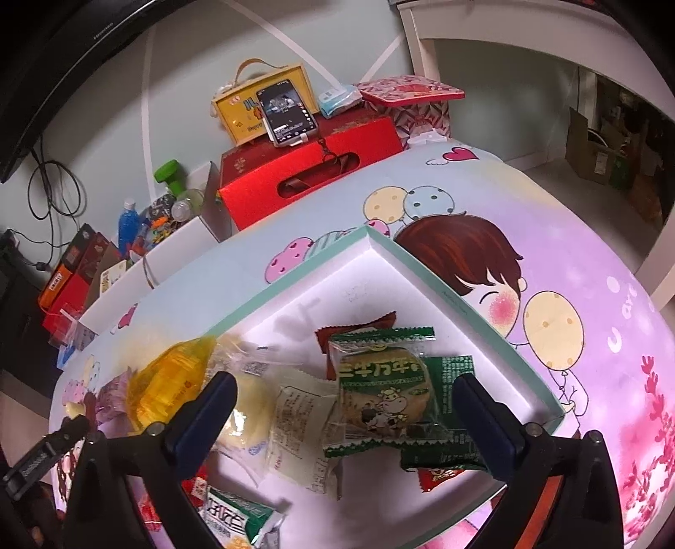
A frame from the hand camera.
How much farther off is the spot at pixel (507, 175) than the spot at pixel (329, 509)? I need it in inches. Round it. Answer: 5 inches.
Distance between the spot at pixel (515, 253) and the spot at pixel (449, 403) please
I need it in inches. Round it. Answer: 6 inches.
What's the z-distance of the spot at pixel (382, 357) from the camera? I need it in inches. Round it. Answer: 6 inches.
